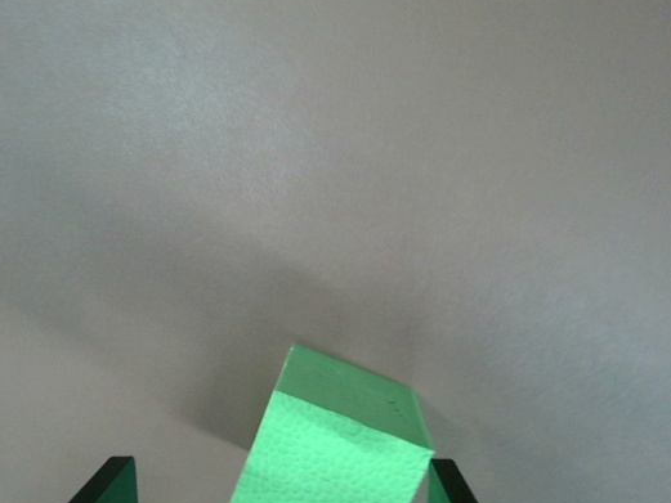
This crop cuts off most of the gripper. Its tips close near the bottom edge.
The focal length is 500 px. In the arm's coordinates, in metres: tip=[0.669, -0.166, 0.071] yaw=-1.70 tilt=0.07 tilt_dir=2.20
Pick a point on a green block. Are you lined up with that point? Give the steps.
Green block: pixel (341, 448)
Spot straight below the gripper: (286, 468)
Offset right in the image ≈ 0.020 m
Offset up in the image ≈ 0.008 m
Image right, in the arm's axes = (cos(yaw), sin(yaw)) = (cos(-1.70), sin(-1.70)) = (-0.129, -0.992)
Image up, in the arm's axes = (-sin(yaw), cos(yaw)) = (0.992, -0.129)
Move = offset right × image right + offset up × image up = 0.020 × (-0.129, -0.992) + 0.008 × (0.992, -0.129) = (0.005, -0.021) m
Target = tip + move = (0.669, -0.166) + (0.005, -0.021) = (0.674, -0.187) m
Distance to move = √(0.005² + (-0.021)²) = 0.022 m
Lined up (within 0.02 m)? 0.022 ≥ 0.02, so no
